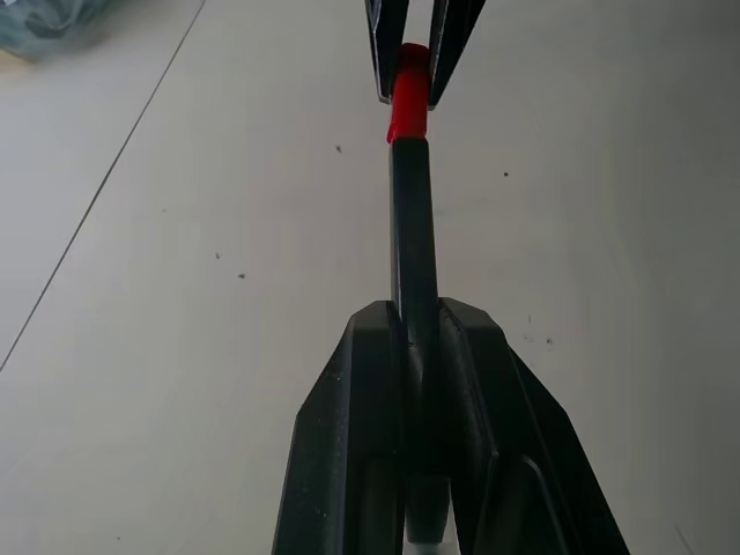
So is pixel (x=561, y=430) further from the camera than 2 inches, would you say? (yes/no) Yes.
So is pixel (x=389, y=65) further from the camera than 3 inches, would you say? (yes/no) Yes.
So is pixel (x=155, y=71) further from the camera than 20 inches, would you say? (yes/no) No.
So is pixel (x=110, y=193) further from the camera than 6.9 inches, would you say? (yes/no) Yes.
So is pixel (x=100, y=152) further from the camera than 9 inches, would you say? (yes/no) Yes.
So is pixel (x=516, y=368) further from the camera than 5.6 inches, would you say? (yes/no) No.
